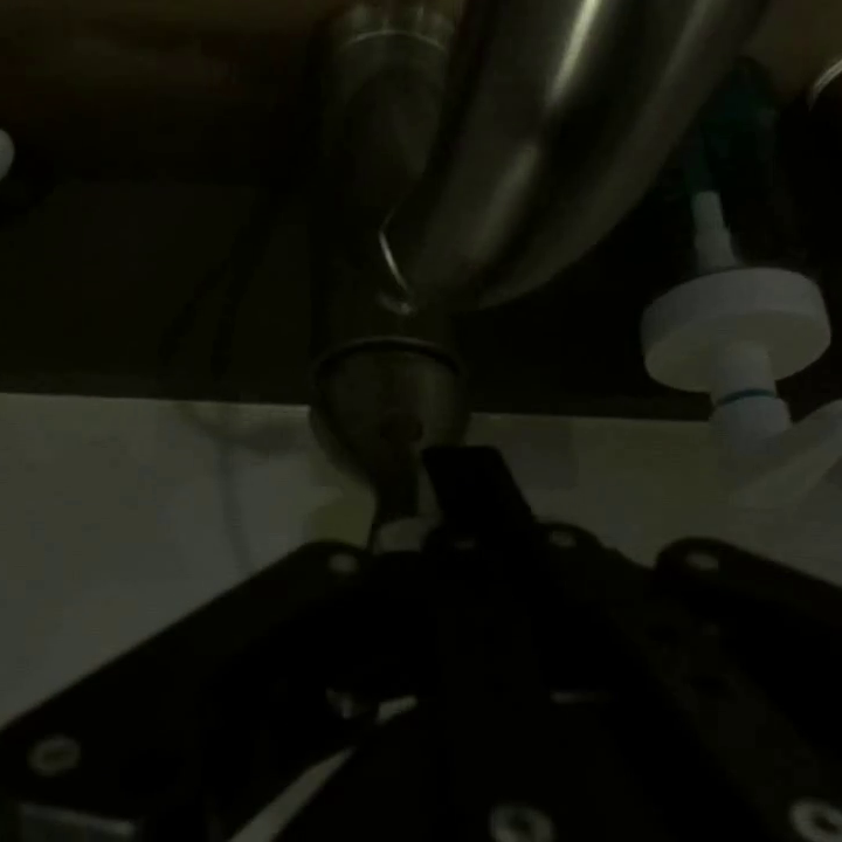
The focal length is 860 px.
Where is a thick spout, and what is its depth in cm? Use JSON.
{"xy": [584, 77], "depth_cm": 10.5}
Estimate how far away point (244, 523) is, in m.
0.359
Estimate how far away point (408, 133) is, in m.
0.262
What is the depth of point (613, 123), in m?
0.110
